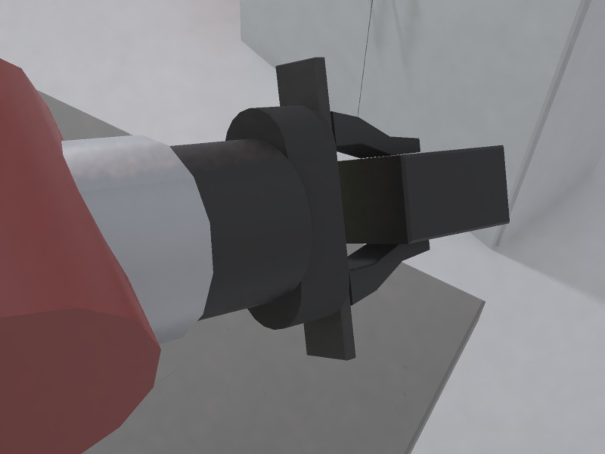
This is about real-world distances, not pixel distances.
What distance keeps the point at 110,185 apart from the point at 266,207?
0.196 feet

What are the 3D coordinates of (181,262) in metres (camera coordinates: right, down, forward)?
(-0.037, 0.011, 0.277)

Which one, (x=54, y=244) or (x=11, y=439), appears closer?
(x=54, y=244)

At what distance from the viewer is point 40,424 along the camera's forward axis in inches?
9.91

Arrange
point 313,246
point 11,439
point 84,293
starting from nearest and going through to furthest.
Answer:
point 84,293
point 11,439
point 313,246

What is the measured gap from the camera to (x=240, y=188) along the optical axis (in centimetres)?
30.3

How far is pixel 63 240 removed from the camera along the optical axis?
23.3cm

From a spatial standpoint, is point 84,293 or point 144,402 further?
point 144,402

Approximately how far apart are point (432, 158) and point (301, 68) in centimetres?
6.8

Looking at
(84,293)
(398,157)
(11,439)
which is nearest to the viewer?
(84,293)

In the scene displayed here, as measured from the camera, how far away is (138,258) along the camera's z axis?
267 mm

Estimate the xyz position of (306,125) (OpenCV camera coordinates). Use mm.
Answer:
(2, -38, 340)

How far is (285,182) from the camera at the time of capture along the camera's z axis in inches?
12.45

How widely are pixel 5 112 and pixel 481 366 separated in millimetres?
1364

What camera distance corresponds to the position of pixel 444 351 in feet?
1.80

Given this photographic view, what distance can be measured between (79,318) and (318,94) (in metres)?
0.16

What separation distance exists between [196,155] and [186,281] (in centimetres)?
4.8

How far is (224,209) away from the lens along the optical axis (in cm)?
29.5

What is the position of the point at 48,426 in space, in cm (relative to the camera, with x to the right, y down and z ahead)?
(-7.2, 5.6, 25.4)

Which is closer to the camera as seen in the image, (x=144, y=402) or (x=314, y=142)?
(x=314, y=142)

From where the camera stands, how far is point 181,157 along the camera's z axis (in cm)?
30.1

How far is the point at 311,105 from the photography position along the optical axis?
353 mm

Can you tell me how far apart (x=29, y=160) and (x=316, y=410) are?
313mm
